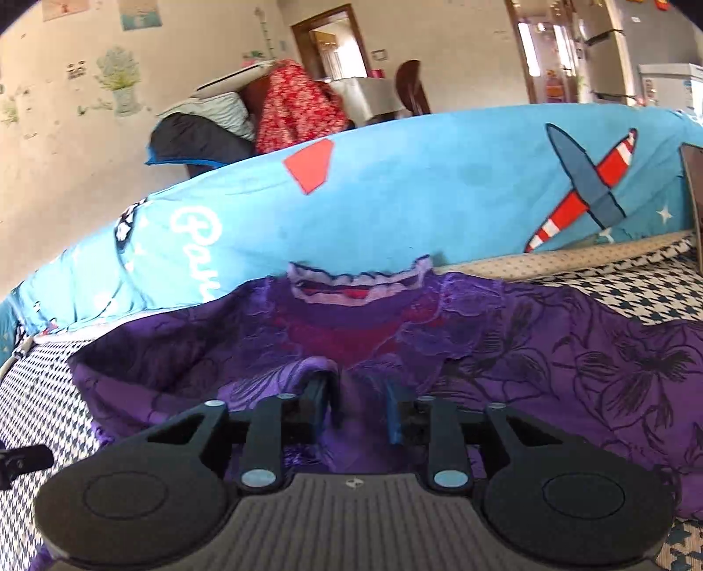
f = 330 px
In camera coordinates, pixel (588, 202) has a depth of 11 inches.
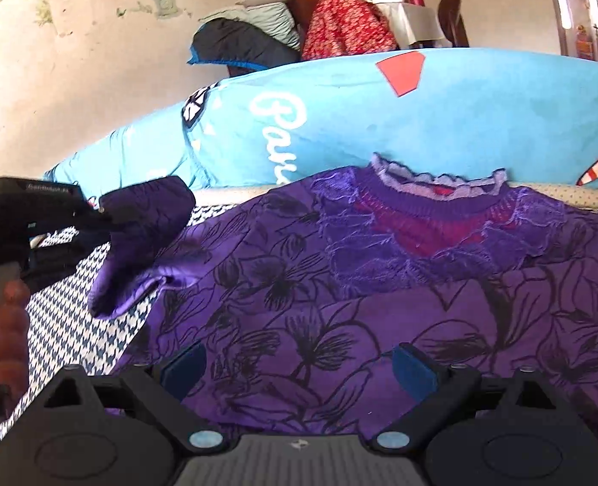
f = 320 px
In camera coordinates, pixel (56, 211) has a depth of 7 inches.
